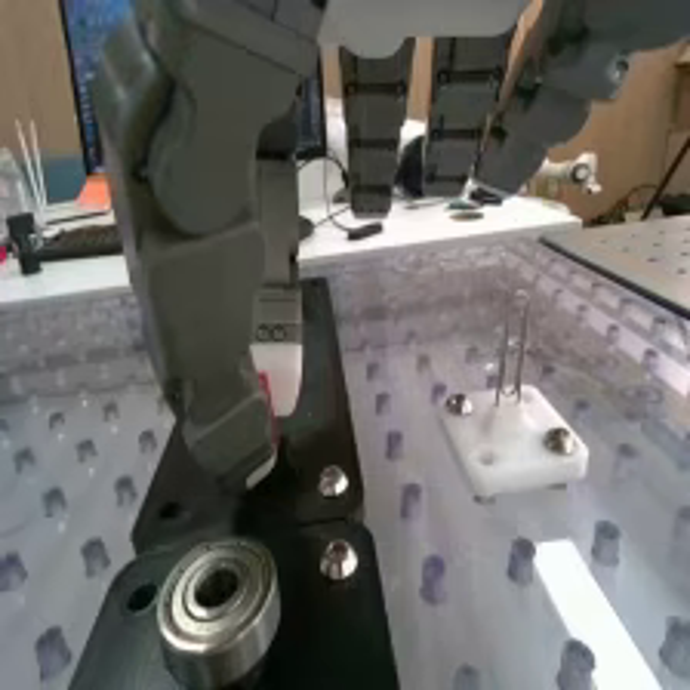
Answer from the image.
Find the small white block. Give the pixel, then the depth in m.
(519, 442), 0.140 m

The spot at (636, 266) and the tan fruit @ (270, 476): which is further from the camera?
not in the image

